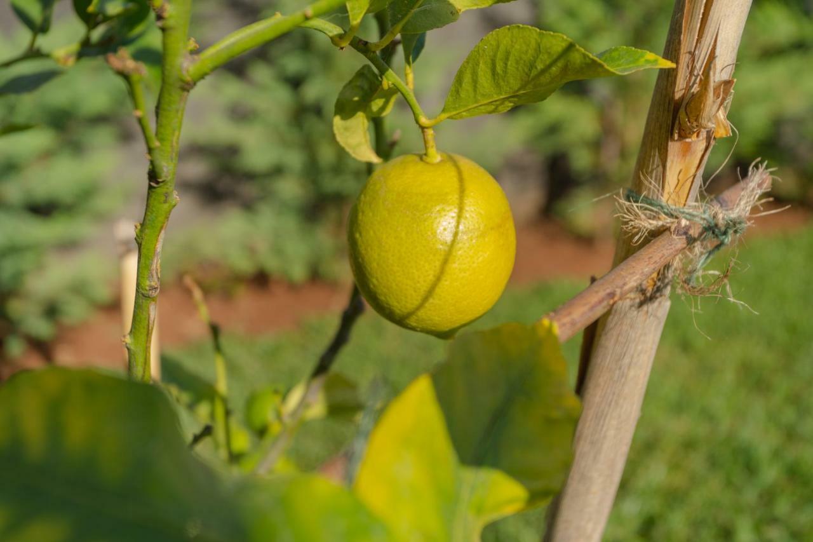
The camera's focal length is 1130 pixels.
For the lemon seen at (432, 243), the width is 6.8 cm.
The dry bamboo stake seen at (639, 266) measures 1.1 cm across.
The estimated length of the green leaf seen at (531, 70) is 8.1 cm.
The distance separating the lemon seen at (432, 243) and the dry bamboo stake seen at (639, 266) is roughly 8.4 cm.
Along the camera's viewing axis, the lemon seen at (432, 243) is 45.8 cm out.
